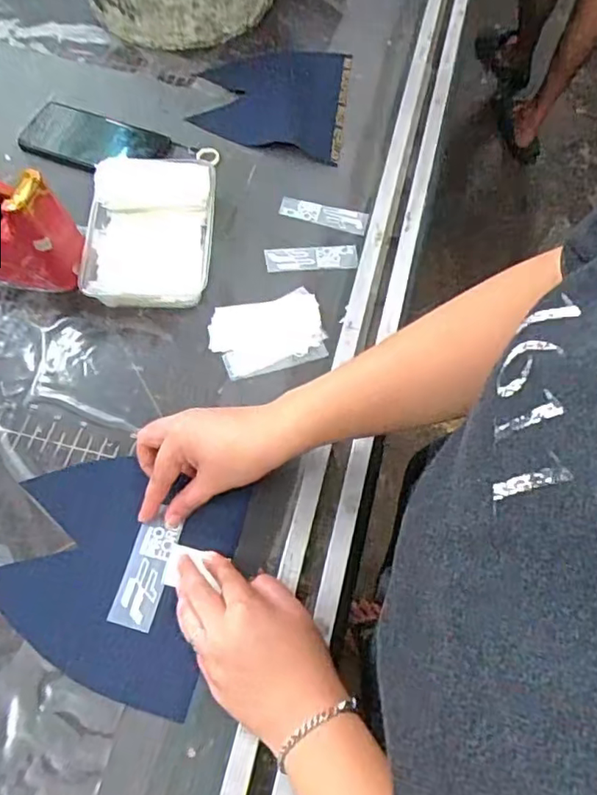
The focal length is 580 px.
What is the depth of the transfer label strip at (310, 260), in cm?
59.4
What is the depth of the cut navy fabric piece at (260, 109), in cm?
69.3
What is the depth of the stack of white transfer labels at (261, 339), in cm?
55.3
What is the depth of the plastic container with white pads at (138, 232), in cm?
58.0
